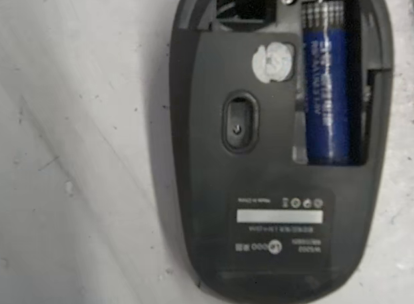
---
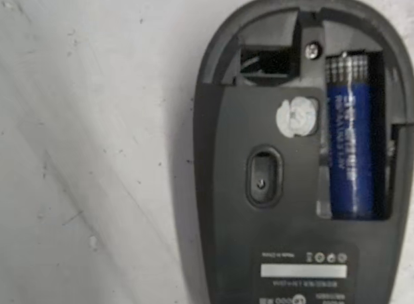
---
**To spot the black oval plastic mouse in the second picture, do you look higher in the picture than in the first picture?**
no

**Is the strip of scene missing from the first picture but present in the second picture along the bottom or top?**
top

